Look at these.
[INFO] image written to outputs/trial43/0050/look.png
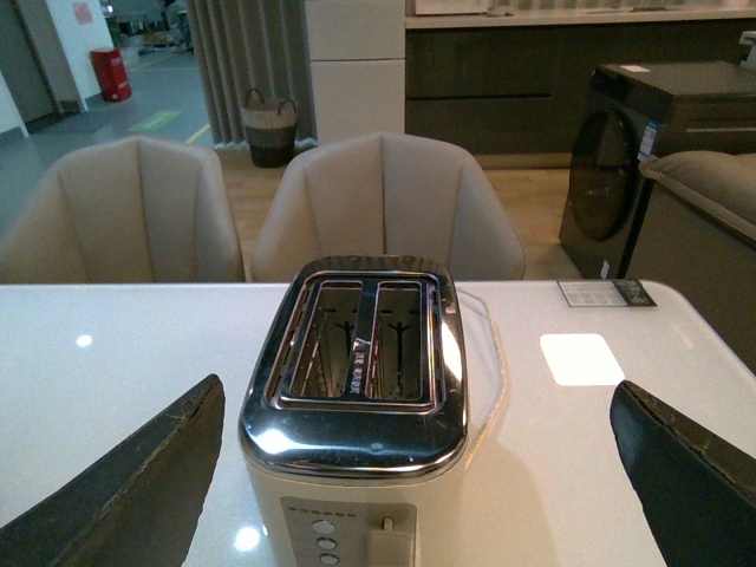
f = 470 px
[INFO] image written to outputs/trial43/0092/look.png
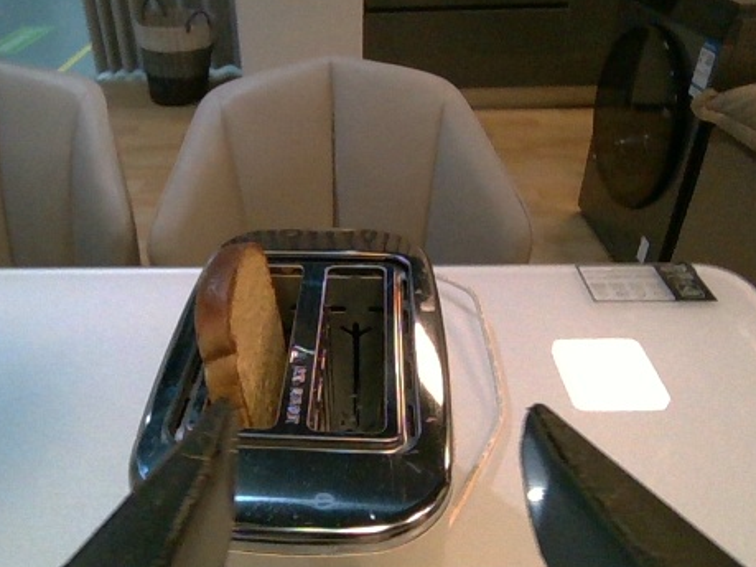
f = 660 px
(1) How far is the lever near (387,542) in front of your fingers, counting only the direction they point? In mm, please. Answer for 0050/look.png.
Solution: 93 mm.
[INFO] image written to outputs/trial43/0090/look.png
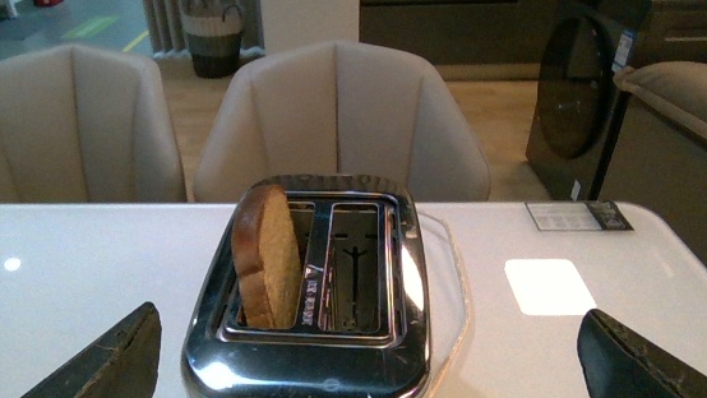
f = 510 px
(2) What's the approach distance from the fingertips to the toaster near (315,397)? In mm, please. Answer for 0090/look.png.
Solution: 107 mm.
